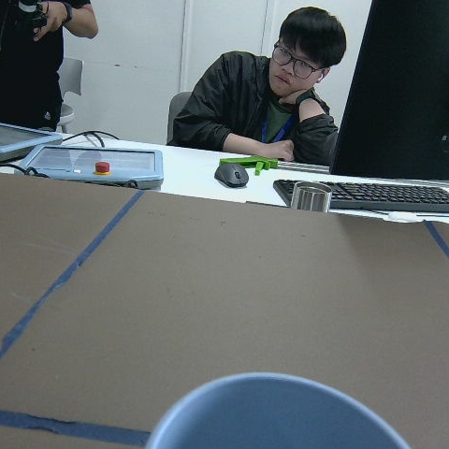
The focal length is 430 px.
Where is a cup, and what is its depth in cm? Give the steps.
Location: (309, 195)
Edge pixels: (293, 193), (330, 199)
Size in the image = sqrt((330 - 293)^2 + (199 - 193)^2) = 37 px
Real size ≈ 5.4 cm
Depth = focal length * real size / size in the image = 430 * 5.4 / 37 = 62.8 cm
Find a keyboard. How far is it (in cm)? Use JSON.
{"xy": [351, 195], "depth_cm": 96.1}
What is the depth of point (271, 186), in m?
1.018
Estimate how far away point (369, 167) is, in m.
0.672
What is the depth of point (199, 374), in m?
0.298
